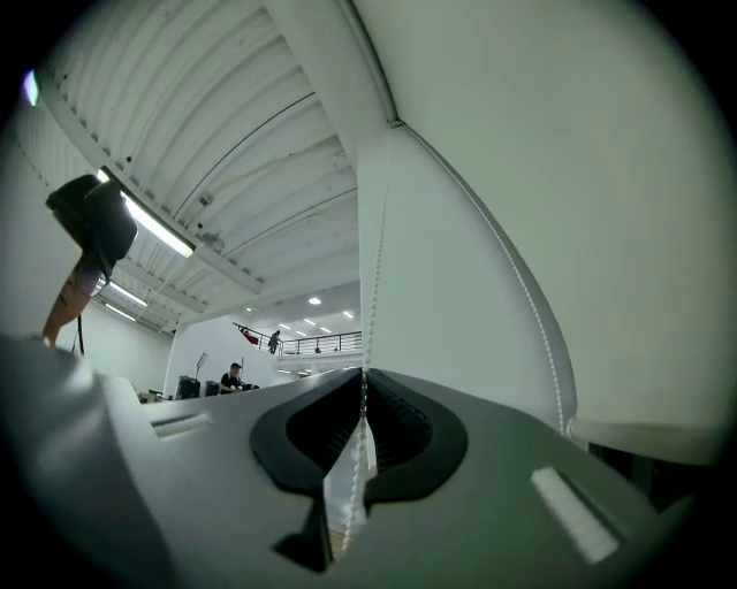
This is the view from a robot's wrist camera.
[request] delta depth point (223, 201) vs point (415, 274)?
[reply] 869 mm
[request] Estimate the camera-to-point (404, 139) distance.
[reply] 427 mm
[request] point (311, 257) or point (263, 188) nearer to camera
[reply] Point (263, 188)
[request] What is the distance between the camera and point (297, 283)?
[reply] 1857 mm
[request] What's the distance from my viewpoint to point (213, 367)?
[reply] 2968 mm
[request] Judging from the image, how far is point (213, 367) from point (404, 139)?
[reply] 4981 mm
